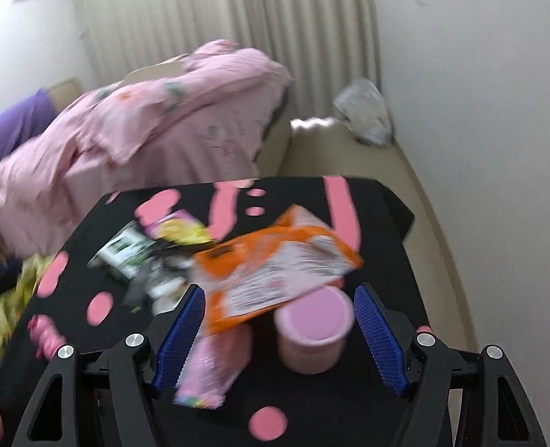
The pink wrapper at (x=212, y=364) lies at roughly 0.17 meters from the camera.
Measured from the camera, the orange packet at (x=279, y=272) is 0.19 meters away.
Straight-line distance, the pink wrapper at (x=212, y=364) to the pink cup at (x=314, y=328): 0.08 meters.
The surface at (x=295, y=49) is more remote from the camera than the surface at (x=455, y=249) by 0.94 meters.
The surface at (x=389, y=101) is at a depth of 1.53 meters.
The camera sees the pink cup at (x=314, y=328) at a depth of 0.15 meters.
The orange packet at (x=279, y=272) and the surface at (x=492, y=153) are 0.66 meters apart.
